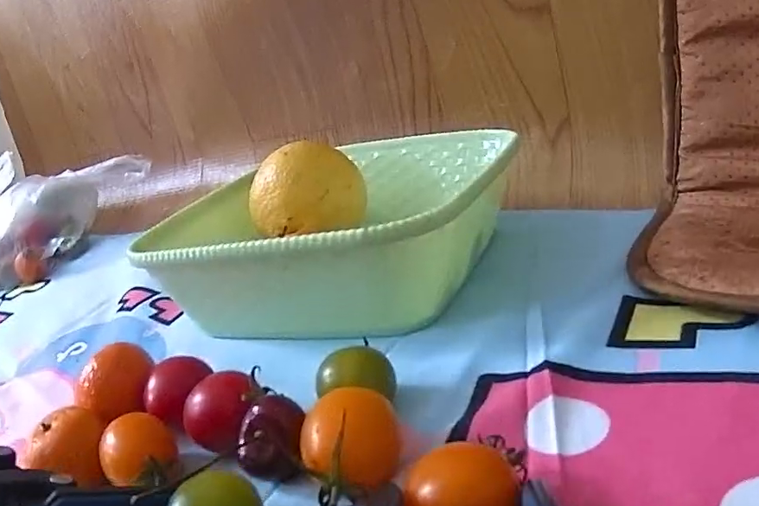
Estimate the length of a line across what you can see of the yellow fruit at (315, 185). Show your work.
Real span ≈ 6.3 cm
Endpoints: (249, 194), (364, 179)
Span in pixels = √((364 - 249)² + (194 - 179)²) = 116 px
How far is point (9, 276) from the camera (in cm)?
47.8
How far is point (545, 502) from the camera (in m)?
0.12
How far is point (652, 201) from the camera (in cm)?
36.4
